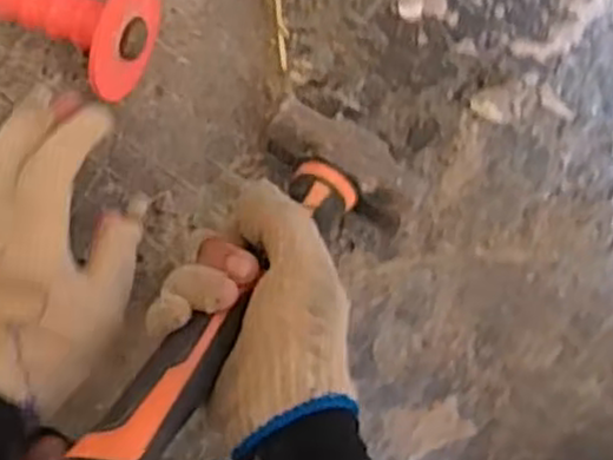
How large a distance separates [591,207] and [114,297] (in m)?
0.31

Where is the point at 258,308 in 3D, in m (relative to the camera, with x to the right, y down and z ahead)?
(-0.024, 0.039, 0.426)

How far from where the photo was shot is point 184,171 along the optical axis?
0.56 meters

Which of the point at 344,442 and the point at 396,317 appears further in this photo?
the point at 396,317

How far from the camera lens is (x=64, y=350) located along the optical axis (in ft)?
1.46

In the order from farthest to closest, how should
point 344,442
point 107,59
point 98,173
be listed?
point 98,173
point 107,59
point 344,442

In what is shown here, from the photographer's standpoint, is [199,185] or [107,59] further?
[199,185]

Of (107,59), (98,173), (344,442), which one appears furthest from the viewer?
(98,173)

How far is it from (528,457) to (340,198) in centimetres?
21.9

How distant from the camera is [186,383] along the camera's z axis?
41.1 centimetres

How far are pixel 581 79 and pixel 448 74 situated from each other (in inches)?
3.22

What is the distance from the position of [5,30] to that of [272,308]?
0.28 meters

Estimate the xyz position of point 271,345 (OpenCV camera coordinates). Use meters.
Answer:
(-0.017, 0.055, 0.413)

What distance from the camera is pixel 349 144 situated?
0.52 meters

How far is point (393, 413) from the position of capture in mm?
576

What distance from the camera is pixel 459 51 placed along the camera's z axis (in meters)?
0.57

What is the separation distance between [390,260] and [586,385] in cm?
14.8

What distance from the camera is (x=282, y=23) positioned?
555 mm

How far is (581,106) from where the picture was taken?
22.57 inches

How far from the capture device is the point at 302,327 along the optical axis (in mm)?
412

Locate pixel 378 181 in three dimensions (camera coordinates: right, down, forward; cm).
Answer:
(4.1, -2.9, 51.5)
